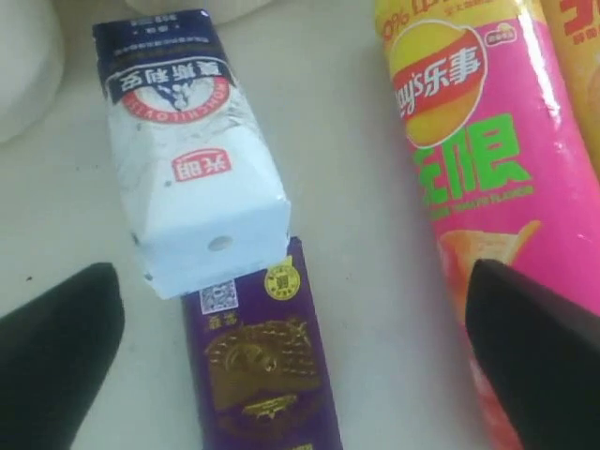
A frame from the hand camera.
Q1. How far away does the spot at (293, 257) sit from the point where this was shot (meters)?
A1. 0.175 m.

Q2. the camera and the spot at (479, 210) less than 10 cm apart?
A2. No.

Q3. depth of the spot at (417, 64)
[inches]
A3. 7.4 in.

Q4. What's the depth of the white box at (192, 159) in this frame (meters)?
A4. 0.136 m.

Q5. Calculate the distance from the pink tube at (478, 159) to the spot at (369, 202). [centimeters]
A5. 6.0 cm.

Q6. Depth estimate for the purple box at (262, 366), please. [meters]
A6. 0.163 m.

